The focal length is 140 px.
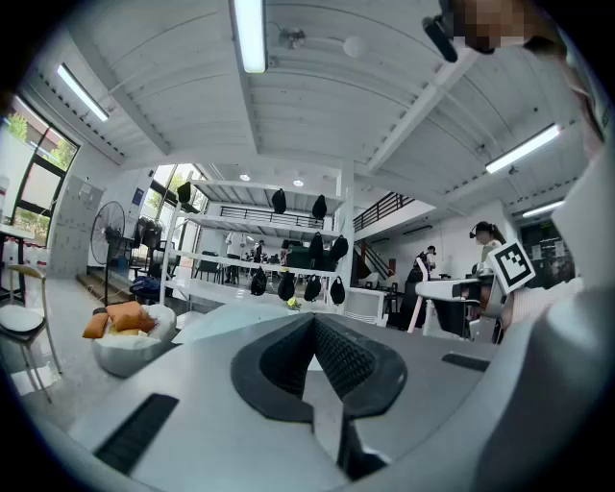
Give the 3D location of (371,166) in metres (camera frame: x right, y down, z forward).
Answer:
(1.039, -1.304, 2.162)

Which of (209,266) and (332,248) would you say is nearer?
(332,248)

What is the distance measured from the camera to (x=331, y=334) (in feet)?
0.282

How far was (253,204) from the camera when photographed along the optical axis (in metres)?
2.013

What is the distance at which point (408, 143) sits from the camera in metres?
1.620

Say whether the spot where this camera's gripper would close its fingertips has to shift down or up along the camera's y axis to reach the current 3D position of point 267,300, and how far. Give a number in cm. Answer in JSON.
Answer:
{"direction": "down", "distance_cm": 56.5}

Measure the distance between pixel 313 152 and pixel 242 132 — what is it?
3.887 ft

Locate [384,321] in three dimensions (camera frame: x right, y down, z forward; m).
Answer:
(0.784, 0.807, 1.308)

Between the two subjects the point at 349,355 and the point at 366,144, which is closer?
the point at 349,355

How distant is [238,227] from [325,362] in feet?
6.150

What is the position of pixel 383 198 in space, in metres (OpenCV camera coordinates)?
(2.797, -1.724, 4.980)

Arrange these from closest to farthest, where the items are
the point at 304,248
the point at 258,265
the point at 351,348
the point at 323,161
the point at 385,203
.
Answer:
the point at 351,348
the point at 258,265
the point at 304,248
the point at 323,161
the point at 385,203

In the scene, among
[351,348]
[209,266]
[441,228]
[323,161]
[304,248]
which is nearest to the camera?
[351,348]

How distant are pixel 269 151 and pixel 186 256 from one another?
1962 millimetres

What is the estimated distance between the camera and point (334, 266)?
5.409 ft

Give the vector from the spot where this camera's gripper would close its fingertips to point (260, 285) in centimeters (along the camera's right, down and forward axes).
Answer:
(-45.4, 33.1, 115.8)

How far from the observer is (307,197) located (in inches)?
66.03

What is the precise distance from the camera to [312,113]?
4.873ft

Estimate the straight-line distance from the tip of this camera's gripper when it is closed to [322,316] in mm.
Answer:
9

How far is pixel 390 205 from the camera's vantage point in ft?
15.413

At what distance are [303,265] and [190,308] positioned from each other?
6.023ft

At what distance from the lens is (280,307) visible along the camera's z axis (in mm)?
1253

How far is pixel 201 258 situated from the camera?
128.2 cm

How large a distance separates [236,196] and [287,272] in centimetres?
126.7

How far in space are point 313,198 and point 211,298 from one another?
1.546m

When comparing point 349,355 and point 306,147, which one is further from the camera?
point 306,147

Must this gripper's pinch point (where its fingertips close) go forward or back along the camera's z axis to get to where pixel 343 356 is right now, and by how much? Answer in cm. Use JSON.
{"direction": "back", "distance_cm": 3.7}
